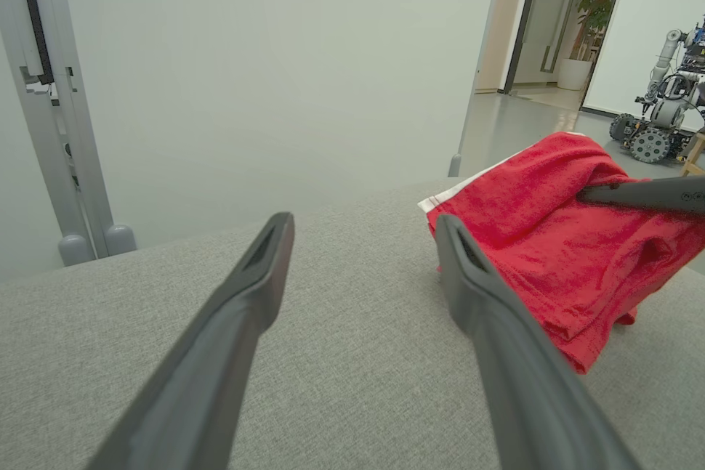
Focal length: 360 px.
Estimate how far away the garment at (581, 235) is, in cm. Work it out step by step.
Actual size ≈ 13.6 cm
Endpoints: (503, 161), (646, 297)
Size in the image = √((646 - 503)² + (297 - 161)²) = 197 px
Distance from the camera = focal length × actual size / size in the image = 360 × 13.6 / 197 = 24.9 cm
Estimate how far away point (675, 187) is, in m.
0.218
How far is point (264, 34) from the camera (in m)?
0.634
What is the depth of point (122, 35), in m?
0.510
